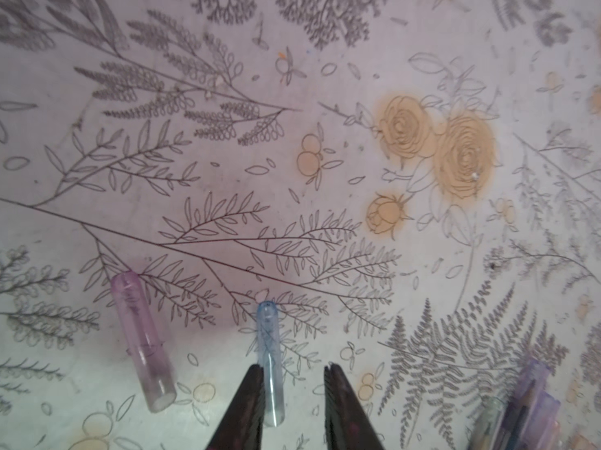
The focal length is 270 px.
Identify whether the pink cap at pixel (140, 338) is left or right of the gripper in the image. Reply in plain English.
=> To grasp the pink cap at pixel (140, 338), the jaws have to slide left.
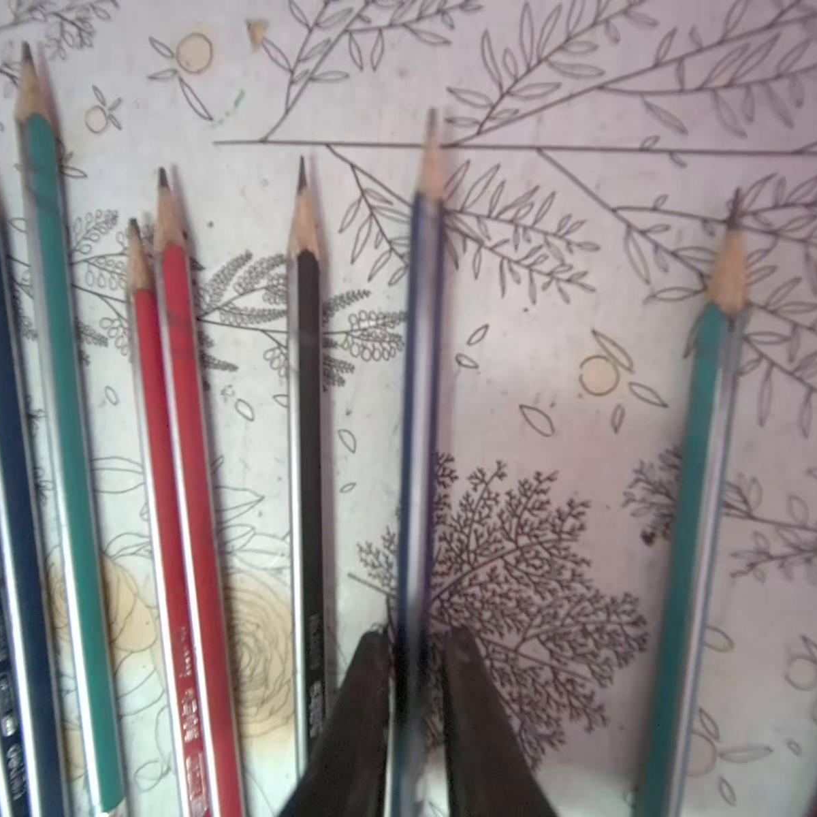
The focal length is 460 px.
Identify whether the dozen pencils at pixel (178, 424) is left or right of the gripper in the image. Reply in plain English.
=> To grasp the dozen pencils at pixel (178, 424), the jaws have to slide left.
